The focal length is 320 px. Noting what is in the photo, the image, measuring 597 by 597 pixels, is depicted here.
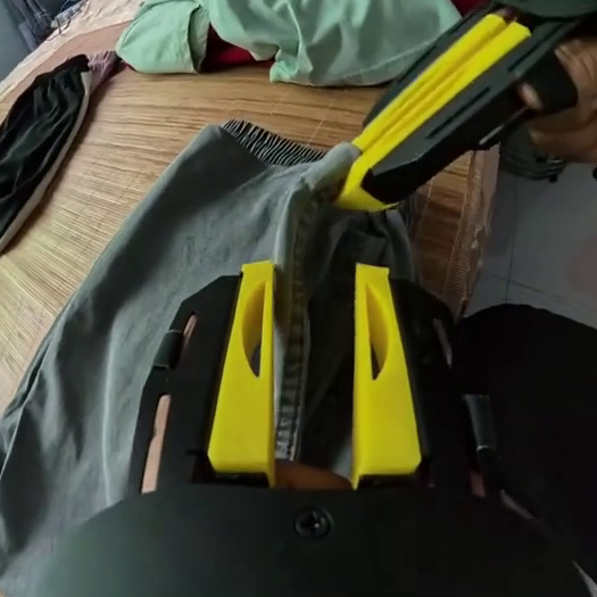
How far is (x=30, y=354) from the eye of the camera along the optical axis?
0.33 meters

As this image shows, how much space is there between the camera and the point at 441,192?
1.030 ft

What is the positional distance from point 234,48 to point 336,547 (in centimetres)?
60.9

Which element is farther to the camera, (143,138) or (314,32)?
(143,138)

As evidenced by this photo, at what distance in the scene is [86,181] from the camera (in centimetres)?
43.8

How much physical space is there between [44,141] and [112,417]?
1.874 feet

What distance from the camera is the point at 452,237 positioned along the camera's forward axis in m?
0.29

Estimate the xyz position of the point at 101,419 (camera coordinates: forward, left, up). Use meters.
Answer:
(0.259, 0.185, -0.115)

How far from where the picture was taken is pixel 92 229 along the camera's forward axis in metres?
0.39

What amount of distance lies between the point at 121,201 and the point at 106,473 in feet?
1.13

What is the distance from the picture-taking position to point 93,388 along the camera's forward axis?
0.27 metres

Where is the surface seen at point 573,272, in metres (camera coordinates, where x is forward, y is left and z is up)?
(0.901, -0.999, 0.077)

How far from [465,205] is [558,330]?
0.16 m

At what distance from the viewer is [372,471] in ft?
0.20

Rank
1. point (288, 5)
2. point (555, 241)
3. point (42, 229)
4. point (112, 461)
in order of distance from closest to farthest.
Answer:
point (112, 461), point (288, 5), point (42, 229), point (555, 241)

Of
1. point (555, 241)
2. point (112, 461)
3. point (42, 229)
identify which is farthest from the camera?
point (555, 241)

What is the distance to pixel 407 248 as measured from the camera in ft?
0.83

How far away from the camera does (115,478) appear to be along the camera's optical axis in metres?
0.23

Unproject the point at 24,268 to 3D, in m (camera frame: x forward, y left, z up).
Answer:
(0.389, 0.425, 0.037)

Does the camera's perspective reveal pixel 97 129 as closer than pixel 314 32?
No

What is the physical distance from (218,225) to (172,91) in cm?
41.5

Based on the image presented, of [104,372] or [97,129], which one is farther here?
[97,129]

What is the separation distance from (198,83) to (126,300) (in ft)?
1.43
